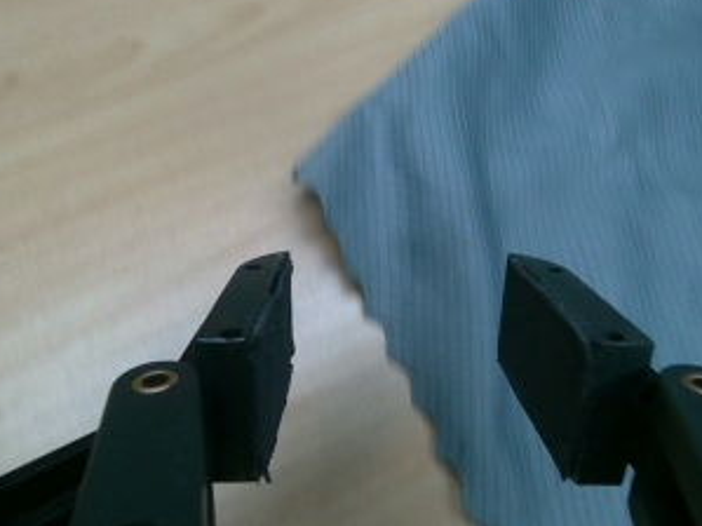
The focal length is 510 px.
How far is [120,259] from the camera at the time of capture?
5.61 inches

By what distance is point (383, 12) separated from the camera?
202 millimetres

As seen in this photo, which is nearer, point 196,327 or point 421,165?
point 196,327

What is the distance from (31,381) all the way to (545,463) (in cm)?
12.8

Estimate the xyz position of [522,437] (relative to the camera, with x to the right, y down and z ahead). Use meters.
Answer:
(0.042, 0.043, 0.126)

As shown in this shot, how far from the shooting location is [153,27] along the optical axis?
0.625ft

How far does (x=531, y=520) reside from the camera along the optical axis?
11.7 cm

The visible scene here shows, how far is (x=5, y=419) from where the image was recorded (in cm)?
12.0

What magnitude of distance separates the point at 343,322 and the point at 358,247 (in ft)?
0.078

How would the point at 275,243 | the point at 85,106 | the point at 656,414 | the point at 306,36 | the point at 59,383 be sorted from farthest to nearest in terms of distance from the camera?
the point at 306,36, the point at 85,106, the point at 275,243, the point at 59,383, the point at 656,414

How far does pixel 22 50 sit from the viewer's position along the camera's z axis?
0.590ft

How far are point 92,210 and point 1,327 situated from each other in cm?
4.0

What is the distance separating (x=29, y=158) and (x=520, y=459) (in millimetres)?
167

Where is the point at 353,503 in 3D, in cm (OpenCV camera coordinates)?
(0.1, 5.6, 11.7)

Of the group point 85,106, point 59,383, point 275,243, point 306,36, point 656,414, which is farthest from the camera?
point 306,36

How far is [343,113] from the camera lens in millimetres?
175

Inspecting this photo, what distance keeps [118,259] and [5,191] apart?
0.044 m

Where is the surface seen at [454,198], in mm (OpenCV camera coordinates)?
(32, -20, 160)

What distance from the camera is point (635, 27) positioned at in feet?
0.681

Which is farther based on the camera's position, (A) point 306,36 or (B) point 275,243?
(A) point 306,36

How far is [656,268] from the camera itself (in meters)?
0.151

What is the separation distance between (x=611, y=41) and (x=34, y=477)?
23.1 centimetres

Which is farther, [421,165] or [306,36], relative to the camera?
[306,36]
